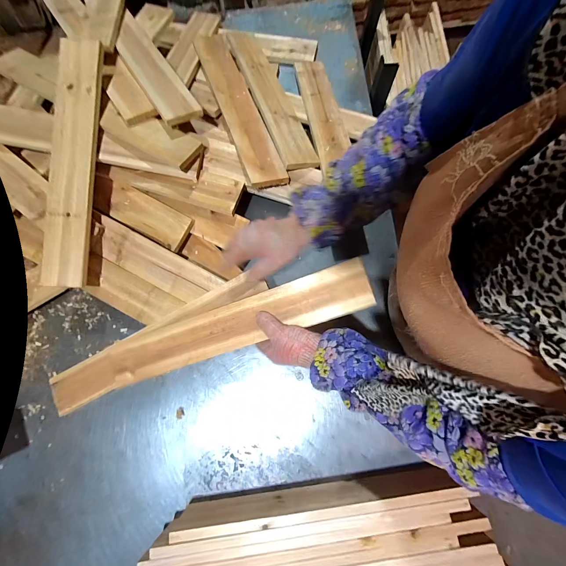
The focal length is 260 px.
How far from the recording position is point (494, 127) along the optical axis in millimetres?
193

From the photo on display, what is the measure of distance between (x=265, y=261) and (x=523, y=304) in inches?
12.08

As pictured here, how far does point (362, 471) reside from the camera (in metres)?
0.486

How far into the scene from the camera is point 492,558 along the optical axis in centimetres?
38.4

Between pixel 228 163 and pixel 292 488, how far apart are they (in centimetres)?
65.5

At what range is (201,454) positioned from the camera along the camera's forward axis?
1.631ft

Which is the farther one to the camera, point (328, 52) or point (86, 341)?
point (328, 52)

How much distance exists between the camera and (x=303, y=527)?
400 mm

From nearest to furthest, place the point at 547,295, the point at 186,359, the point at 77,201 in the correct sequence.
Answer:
the point at 547,295 < the point at 186,359 < the point at 77,201

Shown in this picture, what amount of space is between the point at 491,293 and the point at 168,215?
561 millimetres

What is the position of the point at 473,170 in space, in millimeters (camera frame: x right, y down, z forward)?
(152, -90, 208)

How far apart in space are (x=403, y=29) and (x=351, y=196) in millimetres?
833

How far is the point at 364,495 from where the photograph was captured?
16.75 inches

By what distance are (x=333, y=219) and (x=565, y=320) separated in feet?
0.936

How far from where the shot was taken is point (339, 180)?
39.0 cm

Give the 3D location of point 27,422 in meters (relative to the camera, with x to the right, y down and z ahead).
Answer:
(-0.501, 0.274, 0.511)

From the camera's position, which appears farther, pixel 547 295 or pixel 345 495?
pixel 345 495

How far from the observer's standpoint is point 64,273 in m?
0.495

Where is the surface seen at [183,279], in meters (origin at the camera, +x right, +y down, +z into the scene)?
(-0.204, -0.007, 0.537)

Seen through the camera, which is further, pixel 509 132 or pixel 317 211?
pixel 317 211

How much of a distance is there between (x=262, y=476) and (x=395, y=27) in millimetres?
2029

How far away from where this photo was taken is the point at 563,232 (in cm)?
15.5

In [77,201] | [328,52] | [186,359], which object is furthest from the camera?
[328,52]
